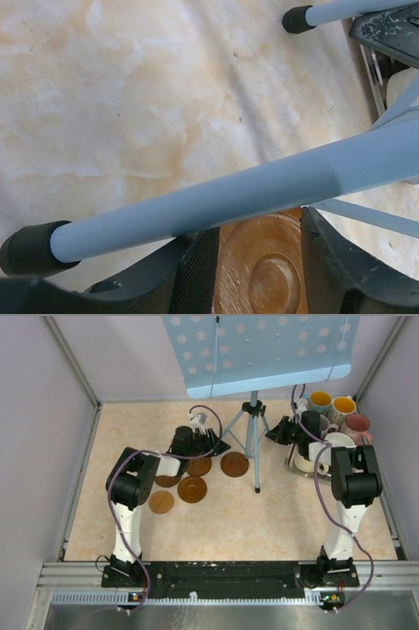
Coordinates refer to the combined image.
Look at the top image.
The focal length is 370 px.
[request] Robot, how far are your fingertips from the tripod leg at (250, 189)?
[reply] 45 mm
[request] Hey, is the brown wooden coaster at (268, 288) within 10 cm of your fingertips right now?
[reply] yes
